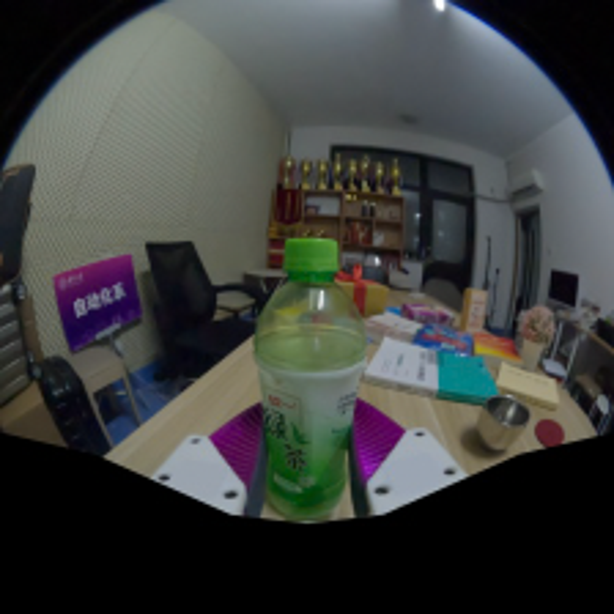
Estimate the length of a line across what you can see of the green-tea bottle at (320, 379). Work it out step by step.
True span ≈ 4.3 cm
Edge pixels: (261, 379), (360, 379)
Span in pixels = 360 − 261 = 99 px
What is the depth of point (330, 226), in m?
3.04
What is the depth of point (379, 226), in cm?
294.6
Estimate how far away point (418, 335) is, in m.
0.57
